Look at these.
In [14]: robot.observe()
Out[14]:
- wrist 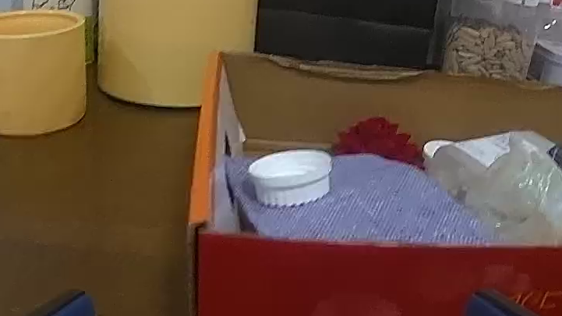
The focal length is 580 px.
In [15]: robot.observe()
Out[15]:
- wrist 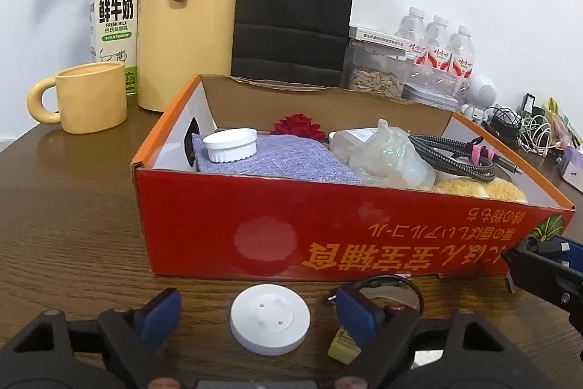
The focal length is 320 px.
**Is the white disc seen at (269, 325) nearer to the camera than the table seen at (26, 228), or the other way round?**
the white disc

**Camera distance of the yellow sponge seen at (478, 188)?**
19.5 centimetres

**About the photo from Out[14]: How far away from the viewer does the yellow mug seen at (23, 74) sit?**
38.4 centimetres

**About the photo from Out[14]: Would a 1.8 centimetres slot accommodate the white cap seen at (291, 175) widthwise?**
nope

